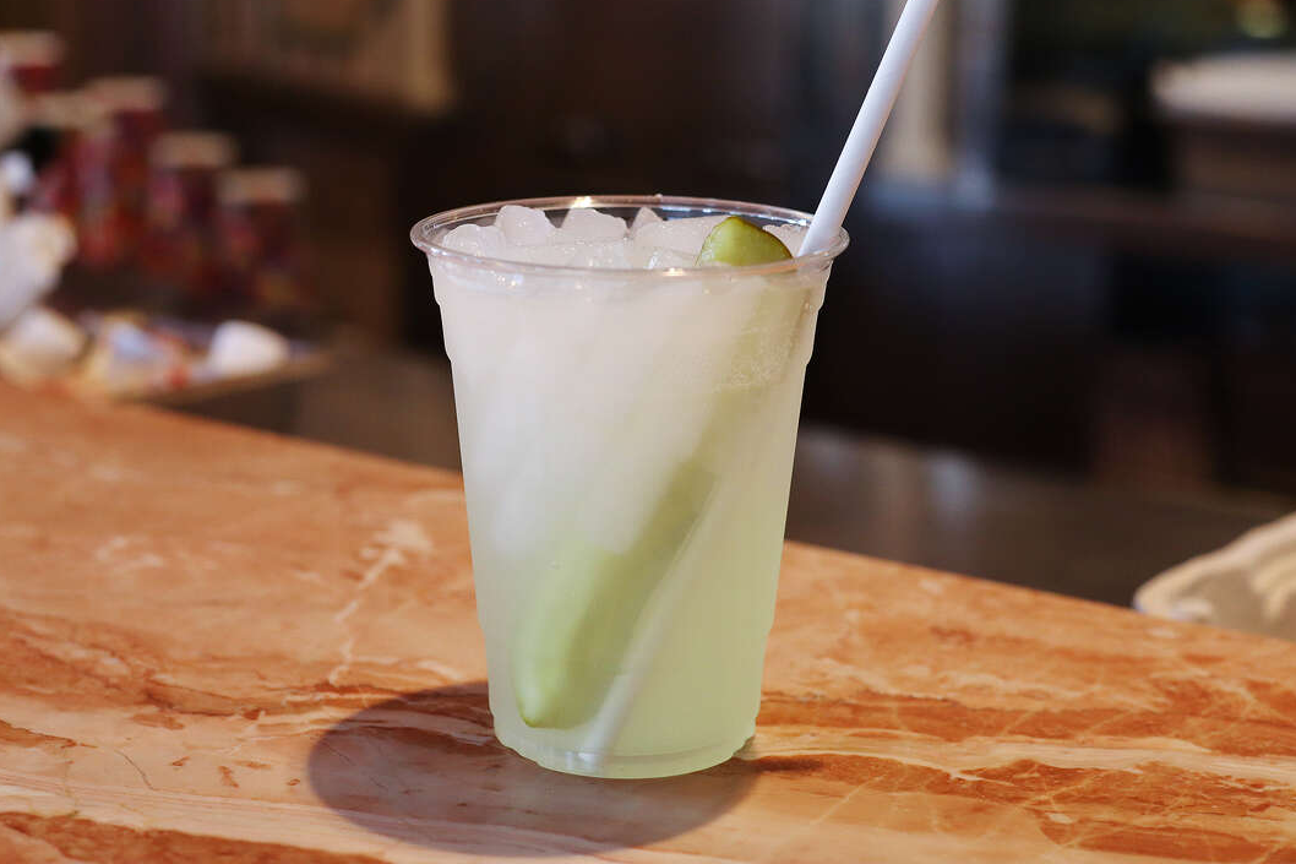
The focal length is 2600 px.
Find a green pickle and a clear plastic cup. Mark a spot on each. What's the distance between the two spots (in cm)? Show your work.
Green pickle: at (626, 579), depth ~ 55.0 cm
Clear plastic cup: at (627, 483), depth ~ 54.7 cm
Difference in the image plane ~ 2.0 cm
Depth difference = 55.0 - 54.7 = 0.3 cm
Straight-line distance = sqrt(difference in the image plane**2 + depth difference**2) = sqrt(2.0**2 + 0.3**2) = 2.0 cm
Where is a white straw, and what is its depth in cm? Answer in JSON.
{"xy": [811, 243], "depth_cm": 55.5}
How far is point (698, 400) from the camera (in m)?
0.545
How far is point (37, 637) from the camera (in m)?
0.655
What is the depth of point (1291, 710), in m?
0.617
